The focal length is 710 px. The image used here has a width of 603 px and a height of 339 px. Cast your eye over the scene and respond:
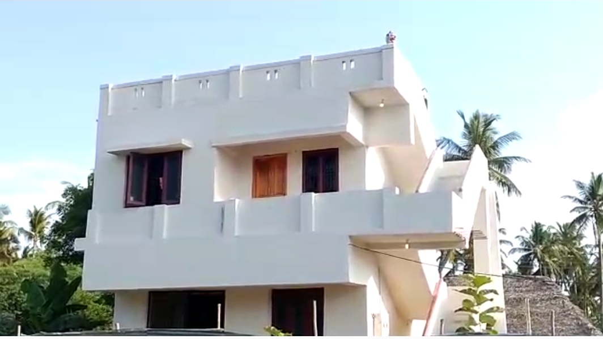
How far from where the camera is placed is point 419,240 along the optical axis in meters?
11.7

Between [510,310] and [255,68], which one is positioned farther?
[510,310]

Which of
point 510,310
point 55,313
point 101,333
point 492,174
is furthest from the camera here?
point 492,174

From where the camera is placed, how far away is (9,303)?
25.7 meters

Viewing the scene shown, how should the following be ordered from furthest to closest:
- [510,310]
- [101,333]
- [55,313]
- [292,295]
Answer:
[510,310] > [55,313] > [292,295] > [101,333]

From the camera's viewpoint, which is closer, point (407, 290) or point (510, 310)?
point (407, 290)

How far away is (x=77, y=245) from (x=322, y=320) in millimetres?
4772

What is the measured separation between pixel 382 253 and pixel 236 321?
112 inches

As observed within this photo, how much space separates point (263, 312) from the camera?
12391mm

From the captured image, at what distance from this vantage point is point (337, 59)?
39.7 feet

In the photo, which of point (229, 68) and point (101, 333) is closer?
point (101, 333)

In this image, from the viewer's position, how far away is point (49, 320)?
14.7 meters

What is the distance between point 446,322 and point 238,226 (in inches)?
193

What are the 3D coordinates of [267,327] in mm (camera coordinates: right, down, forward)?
(-537, 2527, 11336)

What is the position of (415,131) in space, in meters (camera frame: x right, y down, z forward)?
(2.08, -0.69, 12.99)

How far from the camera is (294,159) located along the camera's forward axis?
12789 millimetres

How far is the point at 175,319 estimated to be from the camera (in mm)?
13023

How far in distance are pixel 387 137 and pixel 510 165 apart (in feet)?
56.5

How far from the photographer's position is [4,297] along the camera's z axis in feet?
85.0

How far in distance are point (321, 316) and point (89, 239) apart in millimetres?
4502

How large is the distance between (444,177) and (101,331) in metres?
7.82

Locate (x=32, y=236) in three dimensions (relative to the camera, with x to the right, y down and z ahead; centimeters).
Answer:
(-1445, 359, 3816)

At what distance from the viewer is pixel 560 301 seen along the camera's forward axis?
63.7ft
